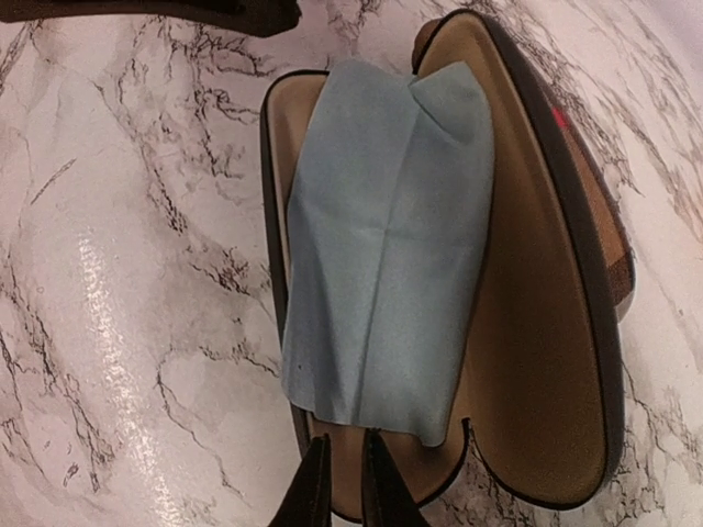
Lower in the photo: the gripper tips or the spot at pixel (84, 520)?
the spot at pixel (84, 520)
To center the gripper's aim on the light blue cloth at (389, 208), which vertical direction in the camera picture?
up
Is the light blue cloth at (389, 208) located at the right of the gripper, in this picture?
yes
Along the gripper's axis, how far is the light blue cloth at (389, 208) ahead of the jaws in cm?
6.6 cm
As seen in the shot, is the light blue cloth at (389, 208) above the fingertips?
yes
